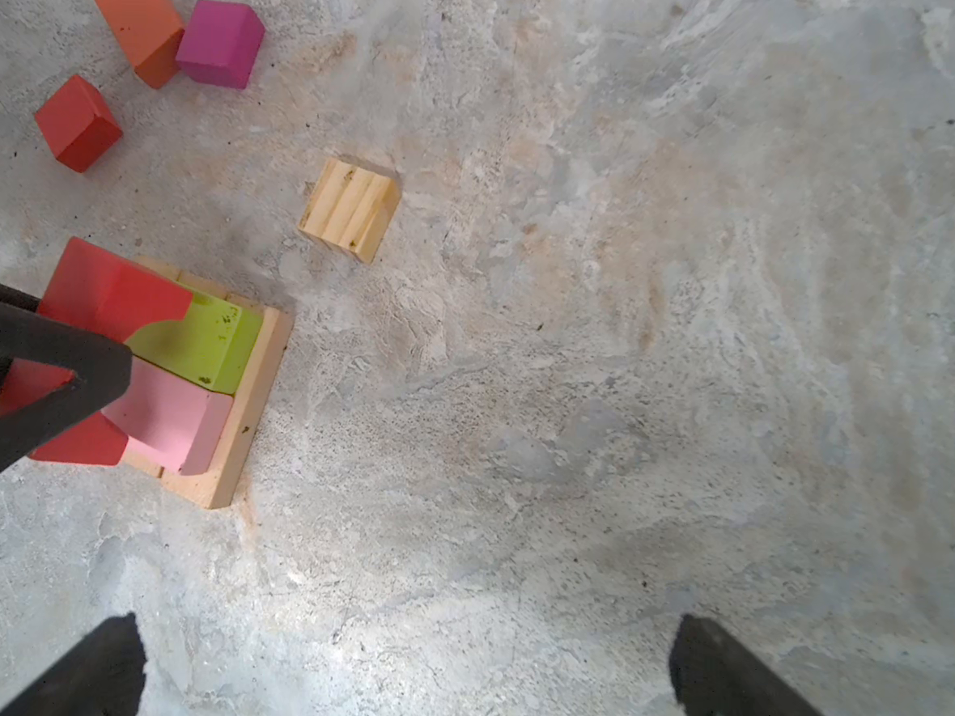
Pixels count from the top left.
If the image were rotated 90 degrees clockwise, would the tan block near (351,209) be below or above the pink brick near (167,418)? below
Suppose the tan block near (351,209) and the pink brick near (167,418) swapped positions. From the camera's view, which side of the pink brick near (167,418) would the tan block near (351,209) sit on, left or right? left
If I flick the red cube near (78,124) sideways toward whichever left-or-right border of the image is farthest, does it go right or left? right
